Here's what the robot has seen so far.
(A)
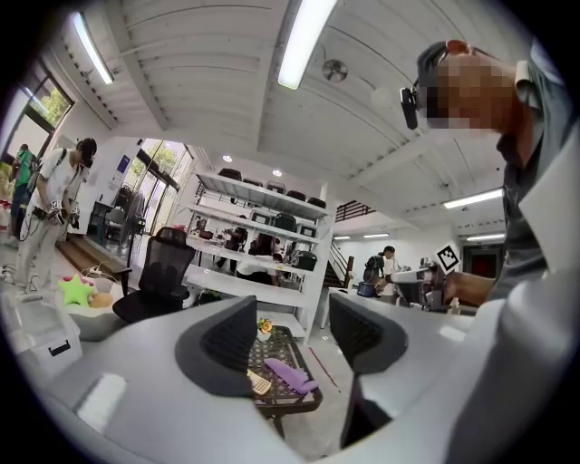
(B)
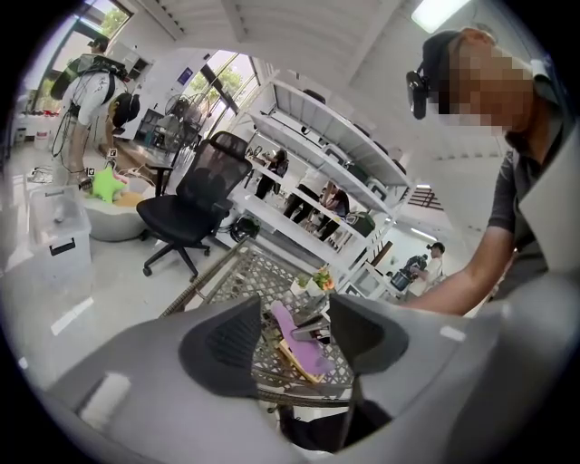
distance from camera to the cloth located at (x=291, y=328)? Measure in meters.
The cloth located at (x=291, y=328) sits about 0.32 m away.

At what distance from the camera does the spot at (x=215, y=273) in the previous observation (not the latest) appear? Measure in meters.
Roughly 1.77 m.

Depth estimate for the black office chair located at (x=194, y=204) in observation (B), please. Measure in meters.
It's roughly 1.01 m from the lens.

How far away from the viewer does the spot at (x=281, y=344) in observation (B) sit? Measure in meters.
About 0.29 m from the camera.

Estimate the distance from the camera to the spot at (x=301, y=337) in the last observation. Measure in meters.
That's 0.28 m.

